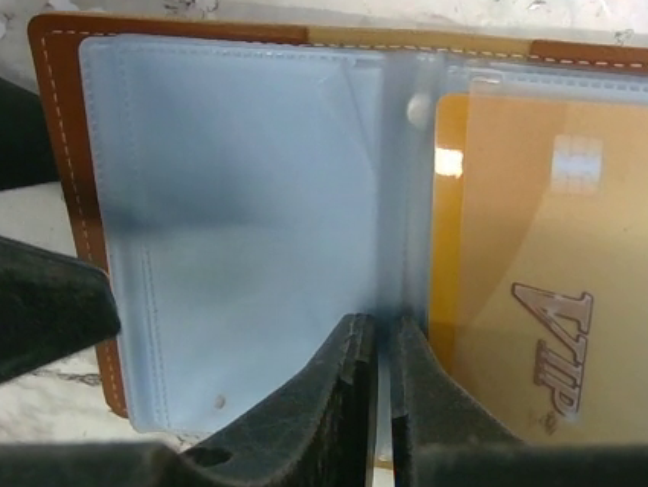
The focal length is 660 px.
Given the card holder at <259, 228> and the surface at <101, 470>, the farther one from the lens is the card holder at <259, 228>.
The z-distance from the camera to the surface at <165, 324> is 16 cm.
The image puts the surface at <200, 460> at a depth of 7 cm.
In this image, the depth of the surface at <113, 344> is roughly 17 cm.
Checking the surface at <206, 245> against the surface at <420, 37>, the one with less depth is the surface at <420, 37>.
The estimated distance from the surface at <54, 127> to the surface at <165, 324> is 5 cm.
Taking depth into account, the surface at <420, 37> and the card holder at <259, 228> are 5 cm apart.
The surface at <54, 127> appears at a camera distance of 15 cm.
